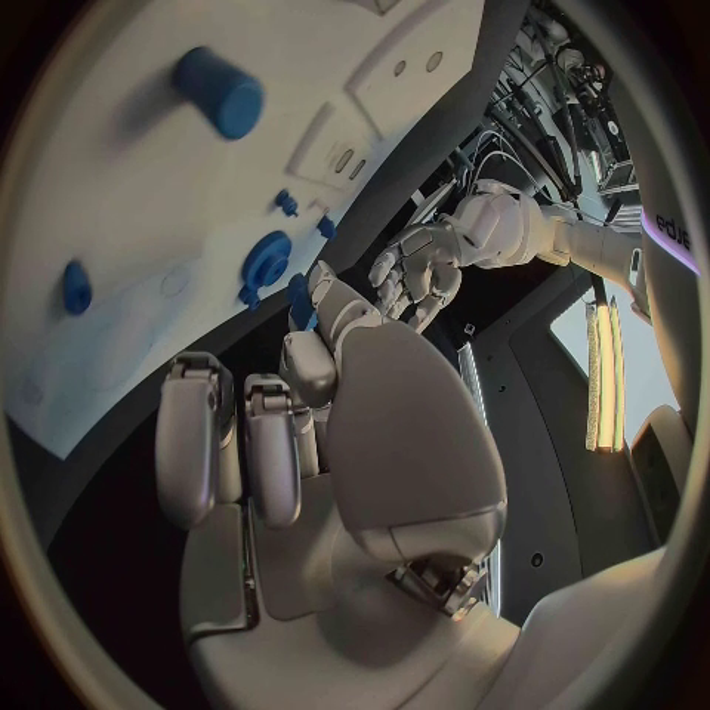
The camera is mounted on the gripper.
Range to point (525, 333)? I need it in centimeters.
Around 189.9 centimeters
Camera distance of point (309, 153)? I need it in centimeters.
Around 11.6 centimeters
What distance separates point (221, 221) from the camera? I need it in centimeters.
Around 10.9 centimeters
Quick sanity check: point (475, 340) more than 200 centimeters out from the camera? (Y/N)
Y
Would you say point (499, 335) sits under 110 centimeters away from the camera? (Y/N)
N
